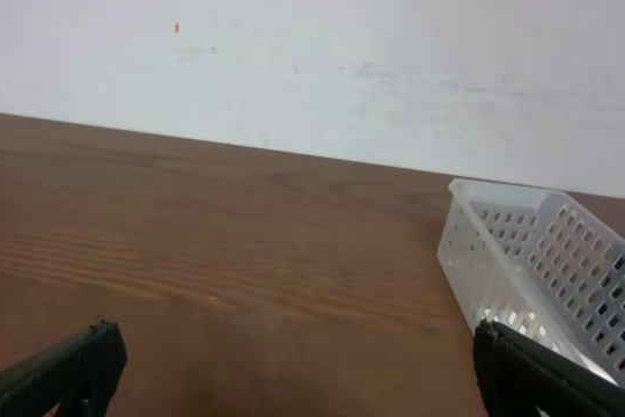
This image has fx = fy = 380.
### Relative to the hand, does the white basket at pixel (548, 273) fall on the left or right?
right

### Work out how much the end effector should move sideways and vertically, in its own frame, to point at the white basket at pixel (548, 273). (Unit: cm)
right 26.6 centimeters; down 16.1 centimeters

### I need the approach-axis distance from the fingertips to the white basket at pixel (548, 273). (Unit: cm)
25.2 centimeters

